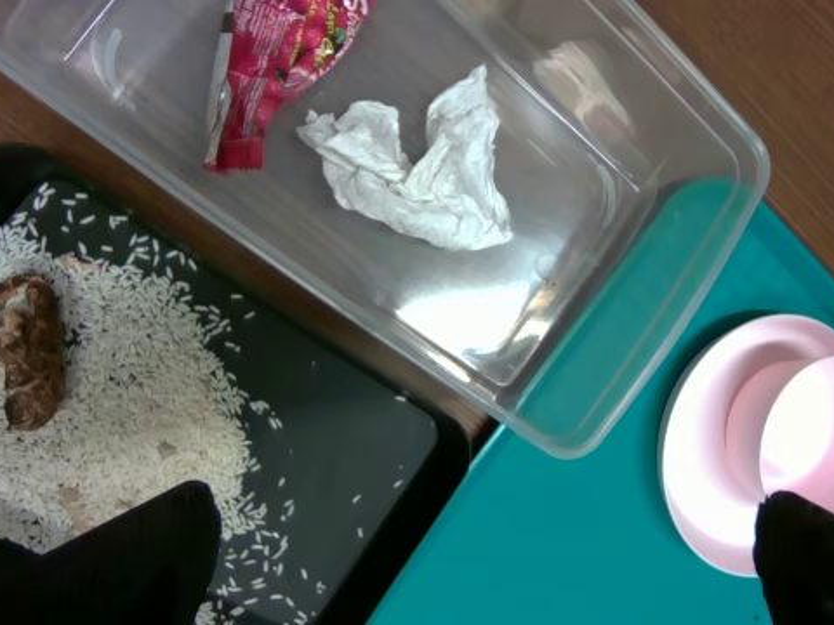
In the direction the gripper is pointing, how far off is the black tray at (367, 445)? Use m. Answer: The approach-axis offset between the TCP and the black tray at (367, 445) is 0.192 m.
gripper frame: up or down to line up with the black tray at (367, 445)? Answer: For pointing at the black tray at (367, 445), the required vertical shift in gripper coordinates is down.
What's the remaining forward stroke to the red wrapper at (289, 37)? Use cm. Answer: Depth-wise, along the approach, the red wrapper at (289, 37) lies in front of the fingers by 23.9 cm.
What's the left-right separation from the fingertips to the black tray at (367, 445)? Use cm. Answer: Seen from the wrist camera, the black tray at (367, 445) is offset from the fingertips by 7.2 cm to the left.
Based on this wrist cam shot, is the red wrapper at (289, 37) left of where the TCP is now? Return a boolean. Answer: true
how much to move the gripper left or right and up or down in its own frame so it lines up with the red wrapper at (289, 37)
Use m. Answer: Aligning the claw with the red wrapper at (289, 37) in the gripper frame takes 0.100 m to the left and 0.073 m up.
